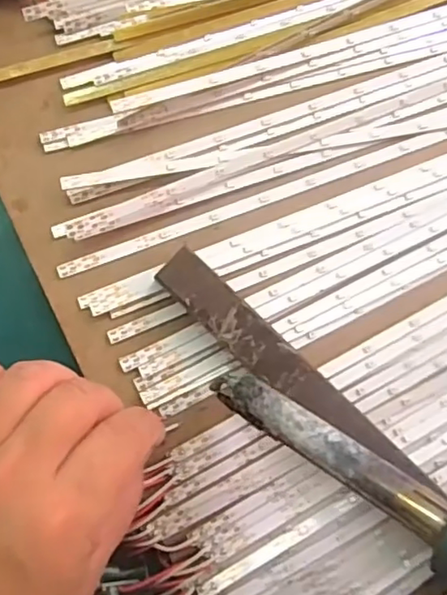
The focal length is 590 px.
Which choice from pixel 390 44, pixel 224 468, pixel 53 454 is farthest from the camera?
pixel 390 44

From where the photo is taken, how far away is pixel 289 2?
296 millimetres

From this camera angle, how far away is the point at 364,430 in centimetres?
26.1

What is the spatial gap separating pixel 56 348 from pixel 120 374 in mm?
31

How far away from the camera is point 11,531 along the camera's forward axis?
0.19 meters

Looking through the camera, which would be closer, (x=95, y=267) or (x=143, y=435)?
(x=143, y=435)

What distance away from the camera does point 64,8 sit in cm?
27.9

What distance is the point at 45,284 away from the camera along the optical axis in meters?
0.27

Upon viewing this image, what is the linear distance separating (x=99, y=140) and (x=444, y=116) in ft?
0.56

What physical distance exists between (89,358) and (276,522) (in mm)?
108

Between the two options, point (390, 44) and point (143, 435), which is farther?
point (390, 44)

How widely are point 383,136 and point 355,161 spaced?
0.02m

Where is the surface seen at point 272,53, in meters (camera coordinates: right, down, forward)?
(0.024, -0.120, 0.287)

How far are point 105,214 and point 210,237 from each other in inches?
2.02

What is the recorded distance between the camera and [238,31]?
0.29 meters

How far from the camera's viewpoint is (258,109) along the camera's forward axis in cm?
28.9

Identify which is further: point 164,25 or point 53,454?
point 164,25

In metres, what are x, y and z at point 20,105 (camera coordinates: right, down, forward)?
(-0.100, -0.094, 0.278)

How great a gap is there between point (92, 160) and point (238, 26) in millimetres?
101

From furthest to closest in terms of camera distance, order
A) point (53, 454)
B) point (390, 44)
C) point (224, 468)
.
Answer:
1. point (390, 44)
2. point (224, 468)
3. point (53, 454)

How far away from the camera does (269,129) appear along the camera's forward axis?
289 millimetres

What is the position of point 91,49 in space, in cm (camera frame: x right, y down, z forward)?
(-6.6, -12.4, 28.4)

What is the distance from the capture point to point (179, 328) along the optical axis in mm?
271
